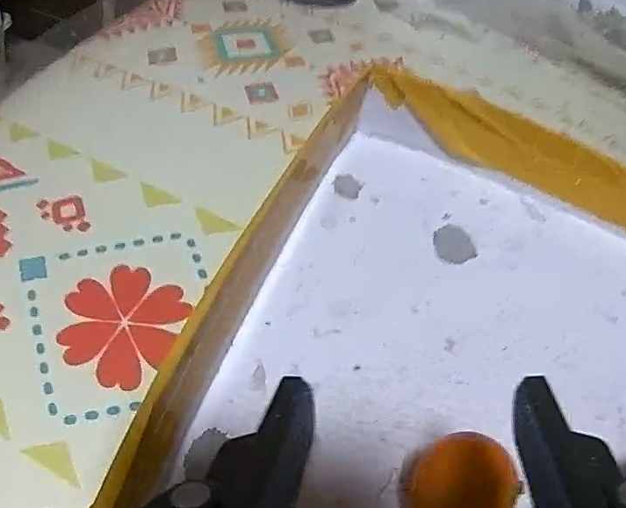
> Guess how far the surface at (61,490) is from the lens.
It's about 15.2 cm away.
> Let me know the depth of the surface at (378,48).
About 36.3 cm from the camera.
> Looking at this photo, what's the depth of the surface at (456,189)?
27.1 cm.
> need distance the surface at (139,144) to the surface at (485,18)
31.3 cm or so.
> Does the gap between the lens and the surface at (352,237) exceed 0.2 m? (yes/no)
Yes
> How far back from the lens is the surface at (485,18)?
Its depth is about 41.2 cm.
